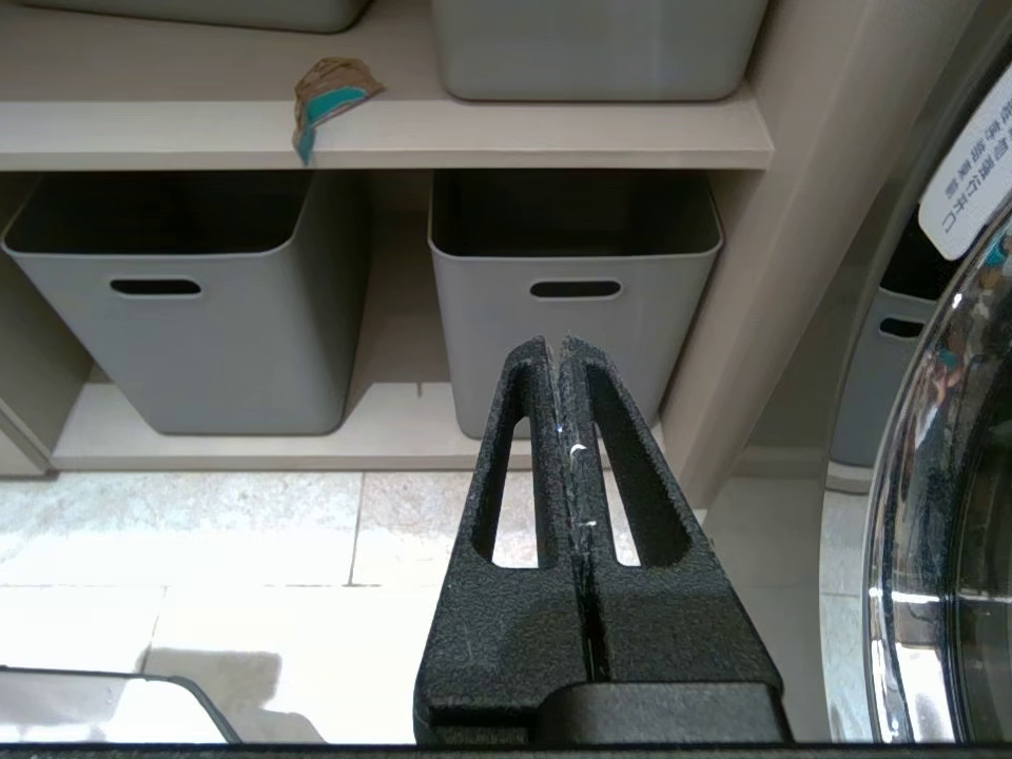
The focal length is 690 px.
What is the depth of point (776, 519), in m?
0.490
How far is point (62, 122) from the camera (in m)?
0.509
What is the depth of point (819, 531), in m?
0.422
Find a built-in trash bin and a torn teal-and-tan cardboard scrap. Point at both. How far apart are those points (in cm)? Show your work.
Built-in trash bin: pixel (578, 270), depth ≈ 59.0 cm
Torn teal-and-tan cardboard scrap: pixel (339, 82), depth ≈ 50.3 cm
Difference in the image plane ≈ 22.2 cm
Depth difference = 59.0 − 50.3 = 8.7 cm
Total distance = √(difference in the image plane² + depth difference²) = √(22.2² + 8.7²) = 23.8 cm
